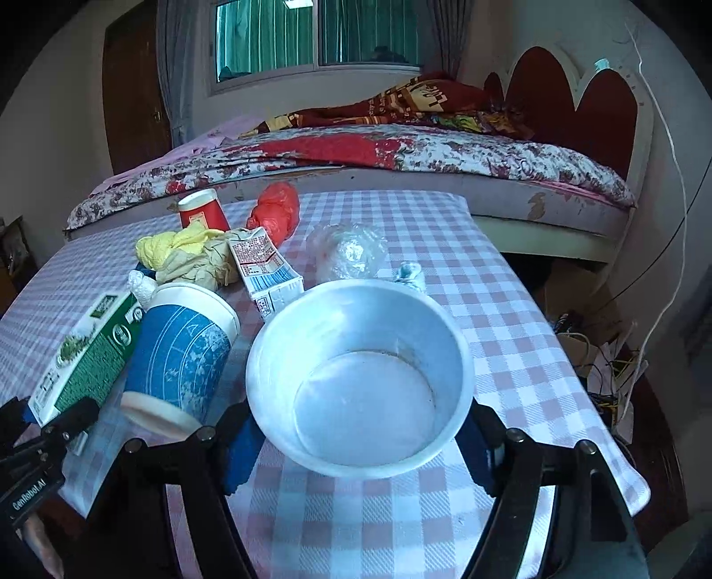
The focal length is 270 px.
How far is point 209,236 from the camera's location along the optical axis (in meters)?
0.25

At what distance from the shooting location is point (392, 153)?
0.49 metres

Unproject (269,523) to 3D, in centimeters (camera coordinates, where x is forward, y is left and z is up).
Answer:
(10.0, 4.4, -10.9)

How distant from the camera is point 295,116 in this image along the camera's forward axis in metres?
1.06

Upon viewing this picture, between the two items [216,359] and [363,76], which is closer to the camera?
[216,359]

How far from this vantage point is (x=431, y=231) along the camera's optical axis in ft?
1.07

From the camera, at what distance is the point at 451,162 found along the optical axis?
0.48 meters

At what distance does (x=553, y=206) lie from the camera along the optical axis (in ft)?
1.73

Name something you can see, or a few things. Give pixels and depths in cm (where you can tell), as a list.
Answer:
- small blue-white wrapper (410, 272): 20.7 cm
- small blue paper cup (180, 356): 12.5 cm
- bed (401, 156): 48.7 cm
- clear plastic ball (352, 254)

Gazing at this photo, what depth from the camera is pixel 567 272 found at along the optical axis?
71.8cm

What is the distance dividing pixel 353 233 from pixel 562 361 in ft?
0.66

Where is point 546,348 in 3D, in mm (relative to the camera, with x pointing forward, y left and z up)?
(174, -146, -33)

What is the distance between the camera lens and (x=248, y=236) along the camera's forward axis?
23.0 centimetres

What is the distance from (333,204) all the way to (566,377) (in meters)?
0.39

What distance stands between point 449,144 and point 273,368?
60.2 cm

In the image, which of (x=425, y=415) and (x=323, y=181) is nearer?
(x=425, y=415)

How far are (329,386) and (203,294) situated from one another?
0.10 m

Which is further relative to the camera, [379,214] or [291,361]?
[379,214]
